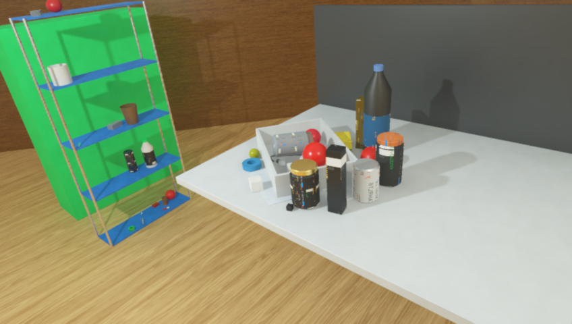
real distance the cube at (x=255, y=183) to point (x=258, y=179): 0.7 in.
the cube at (x=255, y=183) camera depth: 45.1 in.
true distance the jar at (x=390, y=158) to point (x=510, y=61): 21.9 in.
depth reading for the jar at (x=390, y=158): 42.2 in.
range to point (x=557, y=158): 46.8 in.
